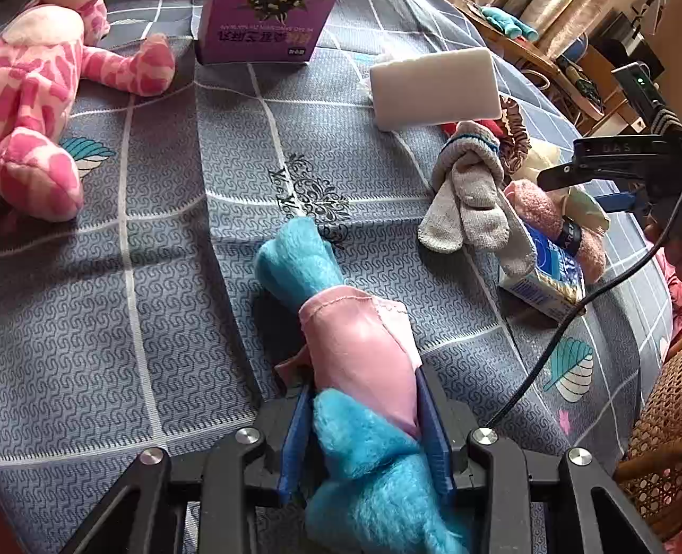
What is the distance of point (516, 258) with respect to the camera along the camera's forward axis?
7.07 inches

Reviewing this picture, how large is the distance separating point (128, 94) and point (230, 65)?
0.090 m

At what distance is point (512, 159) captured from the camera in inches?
10.25

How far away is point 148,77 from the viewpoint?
0.520ft

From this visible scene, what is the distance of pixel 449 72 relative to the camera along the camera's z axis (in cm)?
19.1

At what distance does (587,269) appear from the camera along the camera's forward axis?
0.728 ft

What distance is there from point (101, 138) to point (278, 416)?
7.61 inches

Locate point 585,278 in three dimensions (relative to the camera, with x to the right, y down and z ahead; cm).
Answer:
(21.5, 0.0, 22.9)

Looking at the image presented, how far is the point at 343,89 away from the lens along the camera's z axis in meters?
0.253

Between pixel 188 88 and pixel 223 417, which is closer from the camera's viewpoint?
pixel 223 417

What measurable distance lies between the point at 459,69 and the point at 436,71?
0.059ft

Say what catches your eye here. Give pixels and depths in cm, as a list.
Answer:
- blue-and-pink plush toy [359,374]: 9.8 cm
- checked bedsheet [152,290]: 12.7 cm

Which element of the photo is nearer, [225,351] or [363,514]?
[363,514]

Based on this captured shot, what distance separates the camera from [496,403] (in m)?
0.152

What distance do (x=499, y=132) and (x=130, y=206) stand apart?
0.948 feet

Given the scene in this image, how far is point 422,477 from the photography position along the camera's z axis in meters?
0.075

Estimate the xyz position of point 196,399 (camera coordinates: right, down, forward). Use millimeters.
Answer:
(-58, 48, 114)

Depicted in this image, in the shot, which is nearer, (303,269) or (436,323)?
(303,269)
